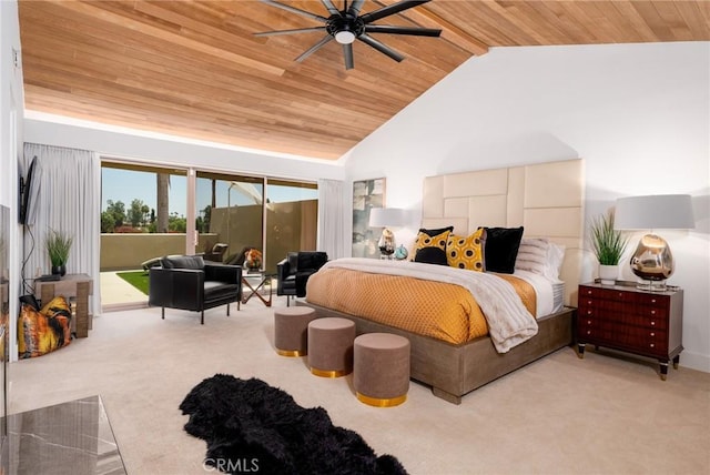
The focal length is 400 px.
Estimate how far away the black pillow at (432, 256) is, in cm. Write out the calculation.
Opposite edges: (414, 255), (447, 258)
Real size ≈ 35.5 cm
Apparent size = √((447 - 414)² + (258 - 255)²) = 33 px
Depth = focal length × real size / apparent size = 400 × 35.5 / 33 = 430.3 cm
